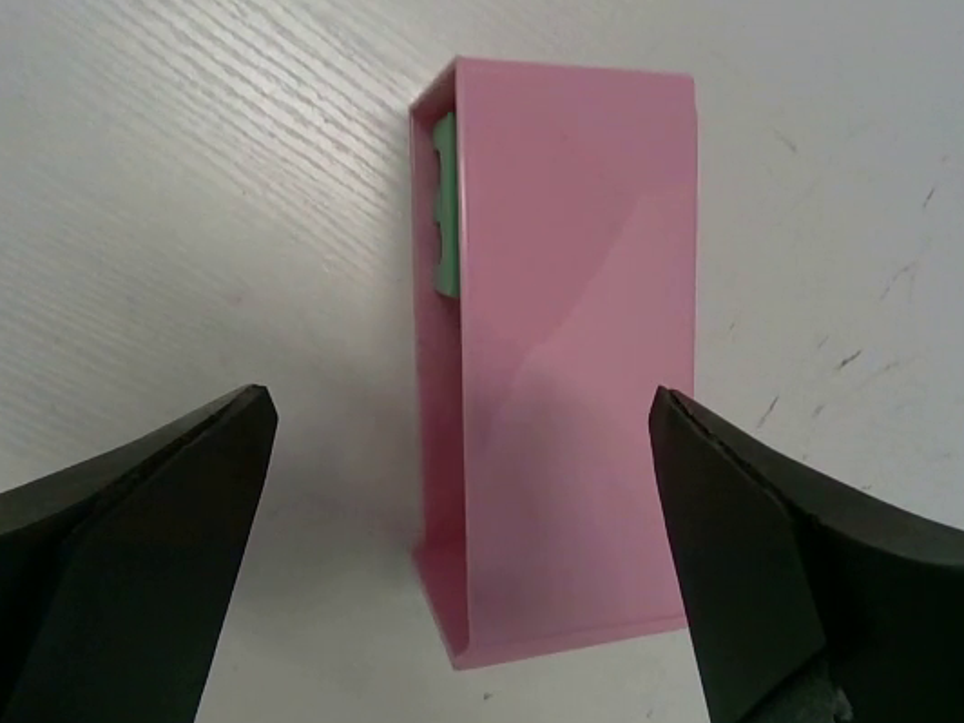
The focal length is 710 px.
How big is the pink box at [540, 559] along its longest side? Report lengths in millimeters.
163
